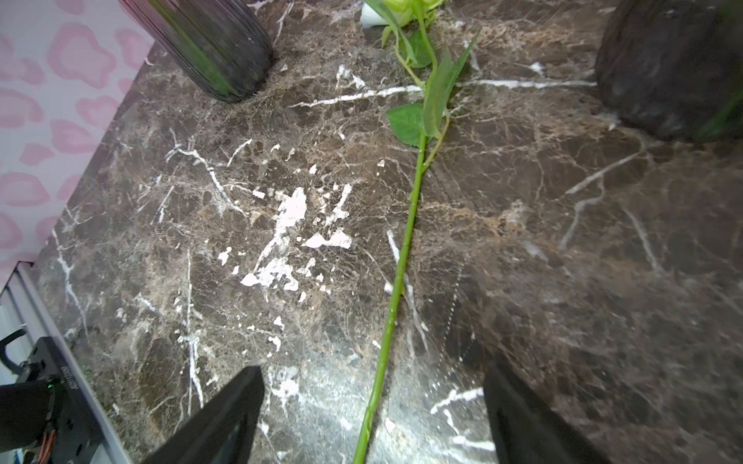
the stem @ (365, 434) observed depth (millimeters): 177
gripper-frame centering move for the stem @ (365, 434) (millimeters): left: 3, down: 105
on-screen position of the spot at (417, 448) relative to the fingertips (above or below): below
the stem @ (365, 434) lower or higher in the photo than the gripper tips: lower
